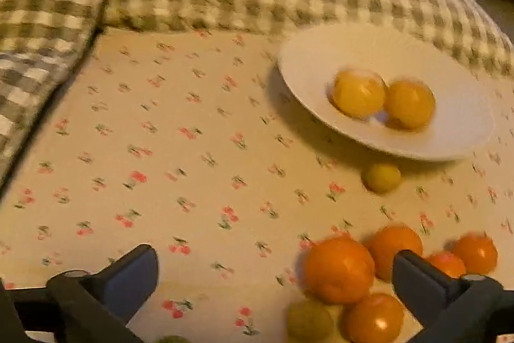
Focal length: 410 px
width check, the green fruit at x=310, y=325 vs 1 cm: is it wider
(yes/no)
Yes
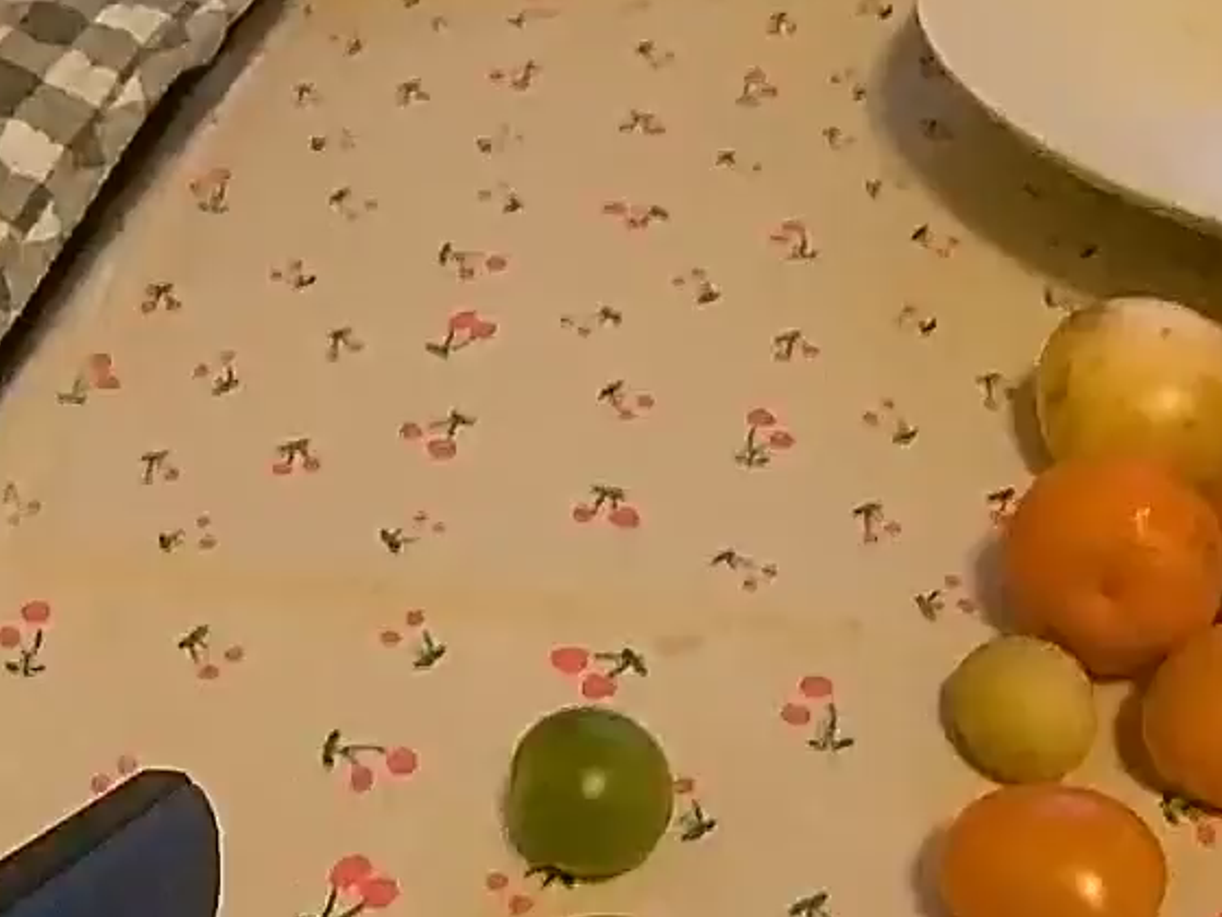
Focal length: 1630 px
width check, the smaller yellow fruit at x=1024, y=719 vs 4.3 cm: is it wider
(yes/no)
No
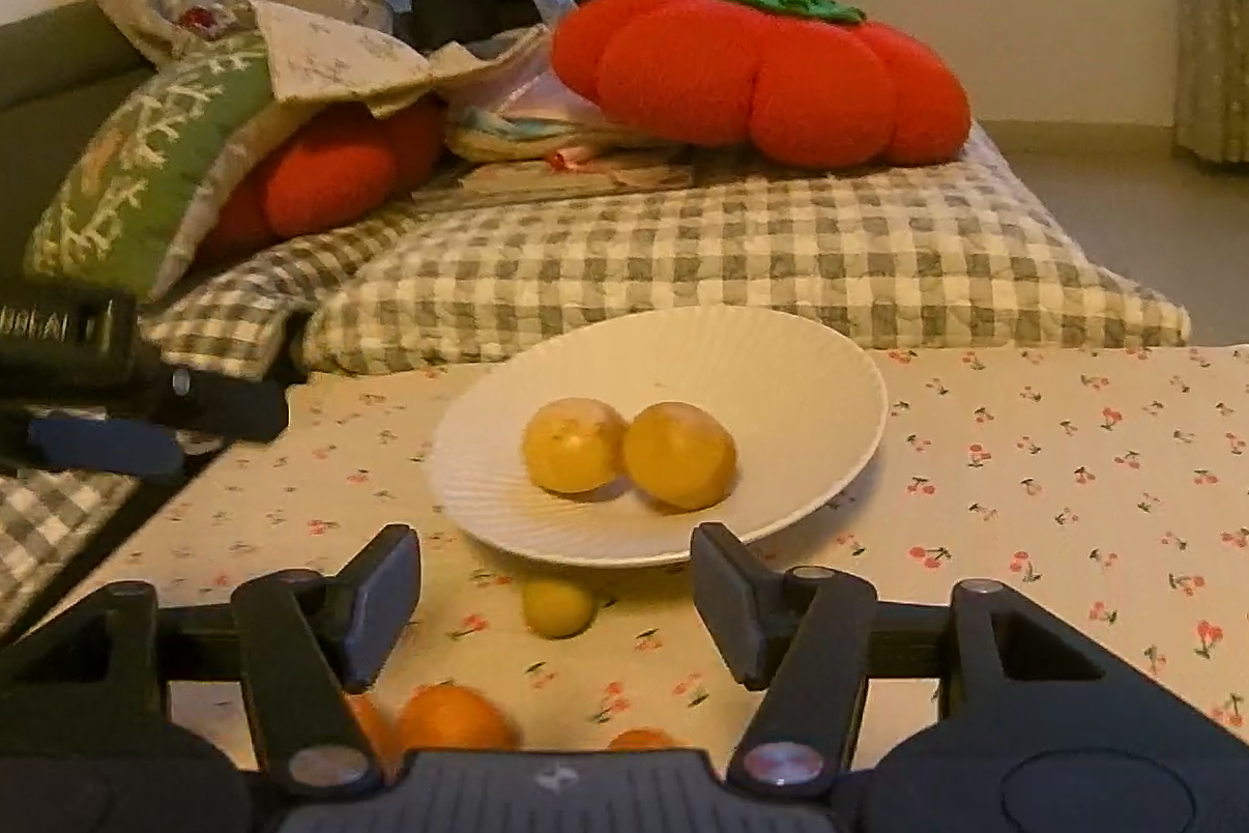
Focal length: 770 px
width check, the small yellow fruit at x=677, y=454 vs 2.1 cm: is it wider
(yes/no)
Yes
